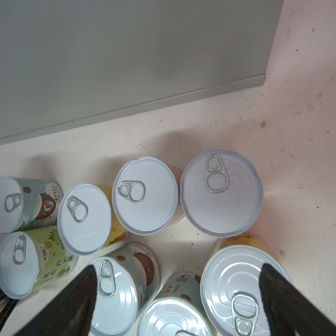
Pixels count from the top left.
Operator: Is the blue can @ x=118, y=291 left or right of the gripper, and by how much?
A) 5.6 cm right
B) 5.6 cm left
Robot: B) 5.6 cm left
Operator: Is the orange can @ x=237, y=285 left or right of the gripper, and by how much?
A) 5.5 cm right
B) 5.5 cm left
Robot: A) 5.5 cm right
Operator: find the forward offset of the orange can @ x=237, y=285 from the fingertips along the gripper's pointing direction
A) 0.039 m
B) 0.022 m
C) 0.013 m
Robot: A) 0.039 m
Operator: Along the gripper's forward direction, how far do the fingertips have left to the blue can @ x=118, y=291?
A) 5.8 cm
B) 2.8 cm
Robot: A) 5.8 cm
